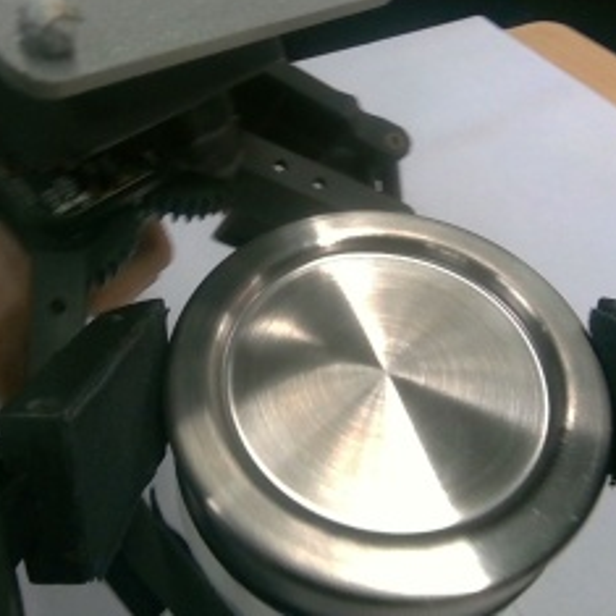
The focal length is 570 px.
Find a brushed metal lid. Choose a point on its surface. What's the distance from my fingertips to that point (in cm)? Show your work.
Where the fingertips would meet: pixel (371, 334), depth: about 11.2 cm
Brushed metal lid: pixel (391, 407), depth: about 7.5 cm
Forward = object depth - fingertip depth = 7.5 - 11.2 = -3.7 cm
Right of the fingertips: about 0.0 cm
Down from the fingertips: about 0.8 cm
Straight-line distance = sqrt(forward^2 + right^2 + down^2) = sqrt((-3.7)^2 + 0.0^2 + 0.8^2) = 3.8 cm
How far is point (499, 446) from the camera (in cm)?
7.2
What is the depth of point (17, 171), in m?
0.103
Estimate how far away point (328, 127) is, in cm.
14.9
